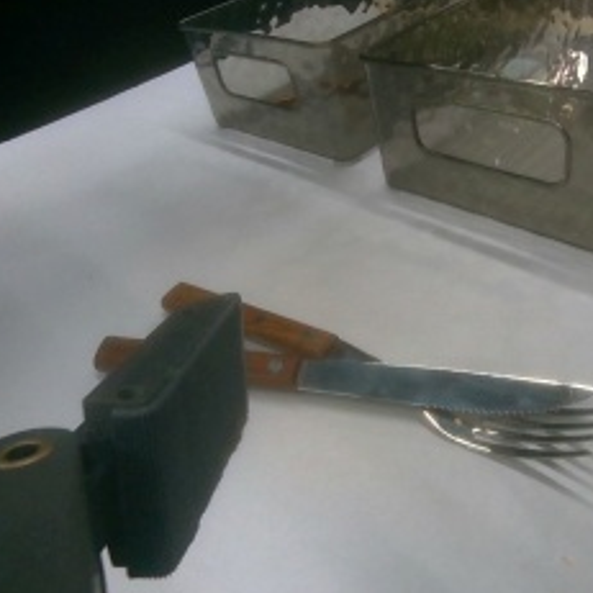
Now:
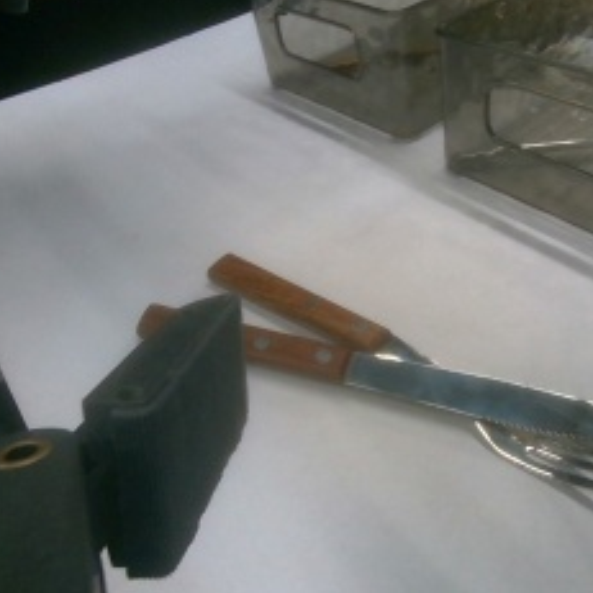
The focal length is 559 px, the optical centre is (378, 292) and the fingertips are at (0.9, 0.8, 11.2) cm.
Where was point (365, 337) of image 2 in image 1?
[314, 345]
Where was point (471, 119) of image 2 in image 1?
[402, 135]
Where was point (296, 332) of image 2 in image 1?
[248, 347]
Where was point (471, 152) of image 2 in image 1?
[407, 167]
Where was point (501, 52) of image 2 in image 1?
[422, 69]
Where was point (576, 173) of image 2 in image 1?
[503, 175]
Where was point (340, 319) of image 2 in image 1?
[290, 330]
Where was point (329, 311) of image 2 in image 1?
[280, 324]
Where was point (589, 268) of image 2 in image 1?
[523, 261]
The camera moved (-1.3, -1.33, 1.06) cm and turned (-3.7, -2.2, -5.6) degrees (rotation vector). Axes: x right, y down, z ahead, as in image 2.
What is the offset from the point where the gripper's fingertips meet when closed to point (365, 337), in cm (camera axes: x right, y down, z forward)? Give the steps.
Same point in image 1: (314, 345)
Lens distortion: small
With the camera's turn undone = (314, 345) rotated by (3.7, 2.2, 5.6) degrees = (333, 303)
Disparity in y = 303 - 337 = -34 px
Pixels from centre = 303 - 292 = 11 px
Depth = (focal length × move down - pixels from centre × move ahead) / disparity = (559 × (-1.33) - 11 × 1.06) / (-34) = (-743.47 - 11.66) / (-34) = -755.13 / (-34) = 22.2 cm
Right of the camera = (x - centre x) × depth / focal length = (365 - 378) × 22.2 / 559 = -0.5 cm
Down from the camera = (y - centre y) × depth / focal length = (337 - 292) × 22.2 / 559 = 1.8 cm
Offset = (right, down, depth) - fingertips = (-0.5, 1.8, 22.2) - (0.9, 0.8, 11.2) = (-1.4, 1.0, 11.0) cm
Between the fingers? no
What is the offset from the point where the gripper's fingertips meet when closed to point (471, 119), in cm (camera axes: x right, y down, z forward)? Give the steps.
Same point in image 1: (402, 135)
Lens distortion: small
With the camera's turn undone = (402, 135) rotated by (3.7, 2.2, 5.6) degrees = (442, 99)
Disparity in x = 442 - 471 = -29 px
Pixels from centre = 442 - 378 = 64 px
Depth = (focal length × move right - pixels from centre × move ahead) / disparity = (559 × (-1.3) - 64 × 1.06) / (-29) = (-726.7 - 67.84) / (-29) = -794.54 / (-29) = 27.4 cm
Right of the camera = (x - centre x) × depth / focal length = (471 - 378) × 27.4 / 559 = 4.6 cm
Down from the camera = (y - centre y) × depth / focal length = (119 - 292) × 27.4 / 559 = -8.5 cm
Offset = (right, down, depth) - fingertips = (4.6, -8.5, 27.4) - (0.9, 0.8, 11.2) = (3.7, -9.3, 16.2) cm
Between the fingers? no
